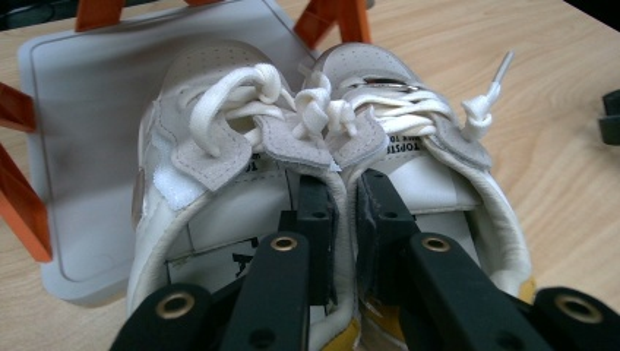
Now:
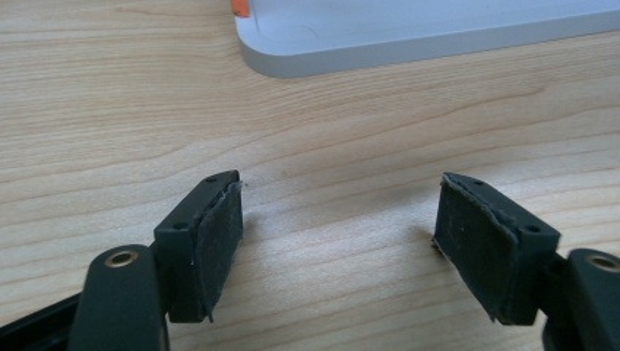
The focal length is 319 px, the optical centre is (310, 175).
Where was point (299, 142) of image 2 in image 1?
out of view
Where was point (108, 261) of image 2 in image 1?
on the gripper
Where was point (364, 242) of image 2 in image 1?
out of view
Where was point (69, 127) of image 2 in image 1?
out of view
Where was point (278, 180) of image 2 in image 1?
out of view
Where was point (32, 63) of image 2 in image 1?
out of view
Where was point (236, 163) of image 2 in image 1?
out of view
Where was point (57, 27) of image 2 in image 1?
out of view
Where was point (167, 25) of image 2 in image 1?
out of view
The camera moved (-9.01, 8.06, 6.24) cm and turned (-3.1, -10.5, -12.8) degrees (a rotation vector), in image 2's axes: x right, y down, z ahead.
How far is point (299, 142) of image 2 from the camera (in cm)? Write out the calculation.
Match in image 1: out of view, so can't triangulate
Depth ≈ 12.5 cm
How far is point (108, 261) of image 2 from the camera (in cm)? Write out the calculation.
Match in image 1: it moves with the camera, so can't triangulate
Depth ≈ 6.0 cm
